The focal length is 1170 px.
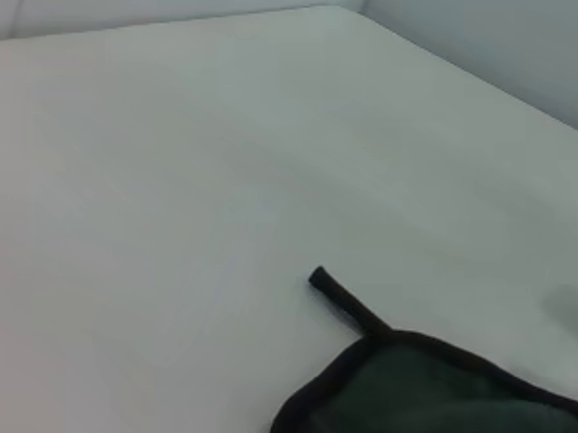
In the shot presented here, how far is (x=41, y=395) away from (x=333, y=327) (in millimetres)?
134

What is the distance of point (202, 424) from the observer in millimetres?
379

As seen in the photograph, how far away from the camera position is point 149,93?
0.60m

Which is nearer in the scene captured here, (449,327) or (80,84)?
(449,327)

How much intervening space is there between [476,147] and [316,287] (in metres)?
0.27

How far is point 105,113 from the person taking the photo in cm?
56.3

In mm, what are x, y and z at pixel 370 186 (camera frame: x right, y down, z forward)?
(42, -15, 604)

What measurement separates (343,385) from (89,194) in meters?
0.15

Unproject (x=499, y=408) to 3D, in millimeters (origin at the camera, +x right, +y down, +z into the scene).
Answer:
(73, 67, 403)

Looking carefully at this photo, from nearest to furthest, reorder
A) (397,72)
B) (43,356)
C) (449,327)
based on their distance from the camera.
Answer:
(43,356), (449,327), (397,72)

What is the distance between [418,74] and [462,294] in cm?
31.9

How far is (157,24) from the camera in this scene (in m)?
0.70

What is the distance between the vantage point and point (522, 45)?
0.88 m

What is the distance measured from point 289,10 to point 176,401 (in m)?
0.50

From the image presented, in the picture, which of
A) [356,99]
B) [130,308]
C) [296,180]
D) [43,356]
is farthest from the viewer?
[356,99]

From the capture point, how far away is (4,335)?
0.39 metres

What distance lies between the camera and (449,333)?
0.49 meters

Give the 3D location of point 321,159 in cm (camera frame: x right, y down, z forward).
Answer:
(1.7, -3.0, 61.4)

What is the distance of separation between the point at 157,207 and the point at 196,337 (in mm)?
91

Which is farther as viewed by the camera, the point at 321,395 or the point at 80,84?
the point at 80,84

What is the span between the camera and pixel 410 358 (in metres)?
0.43

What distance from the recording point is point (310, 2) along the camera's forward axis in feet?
2.83
